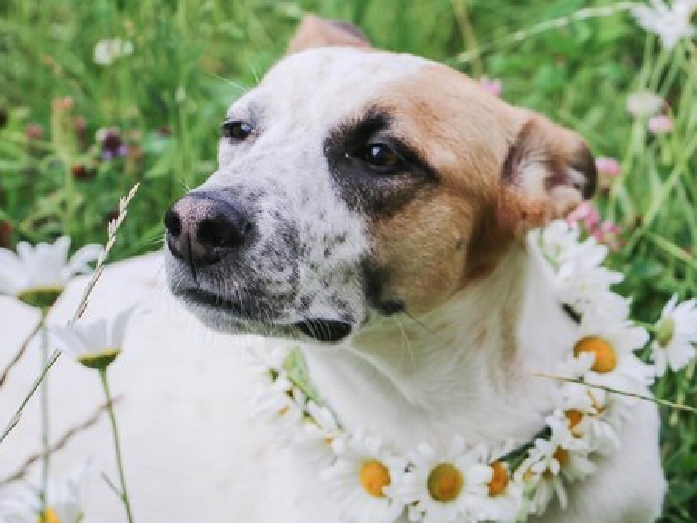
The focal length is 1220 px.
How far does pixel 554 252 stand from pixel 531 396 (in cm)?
47

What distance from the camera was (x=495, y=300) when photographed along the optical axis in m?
2.49

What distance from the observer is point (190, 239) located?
2.22 meters

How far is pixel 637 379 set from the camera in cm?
251

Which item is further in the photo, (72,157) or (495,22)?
(495,22)

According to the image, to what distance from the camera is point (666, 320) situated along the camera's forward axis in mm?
2506

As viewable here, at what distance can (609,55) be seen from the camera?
4.76 m

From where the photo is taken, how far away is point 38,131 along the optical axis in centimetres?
386

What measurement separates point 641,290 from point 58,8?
2.93m

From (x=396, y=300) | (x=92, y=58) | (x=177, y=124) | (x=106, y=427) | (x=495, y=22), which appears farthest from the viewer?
(x=495, y=22)

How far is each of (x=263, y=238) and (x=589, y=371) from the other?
741mm

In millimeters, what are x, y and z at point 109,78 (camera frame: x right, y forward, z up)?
(-820, 4225, 629)

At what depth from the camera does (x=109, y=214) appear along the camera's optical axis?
367 centimetres

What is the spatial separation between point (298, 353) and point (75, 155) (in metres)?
1.35

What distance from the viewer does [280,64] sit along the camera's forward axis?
2664 millimetres

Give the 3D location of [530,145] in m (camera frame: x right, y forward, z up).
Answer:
(0.38, 2.58, 0.25)

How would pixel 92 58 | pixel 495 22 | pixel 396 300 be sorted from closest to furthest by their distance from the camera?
1. pixel 396 300
2. pixel 92 58
3. pixel 495 22

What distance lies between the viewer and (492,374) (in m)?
2.50

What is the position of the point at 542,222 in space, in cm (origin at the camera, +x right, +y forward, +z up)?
(40, 249, 8)

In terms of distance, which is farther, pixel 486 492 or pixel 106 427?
pixel 106 427

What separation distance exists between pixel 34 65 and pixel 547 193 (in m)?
2.74

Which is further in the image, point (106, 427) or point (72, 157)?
point (72, 157)

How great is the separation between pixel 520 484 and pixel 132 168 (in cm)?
178
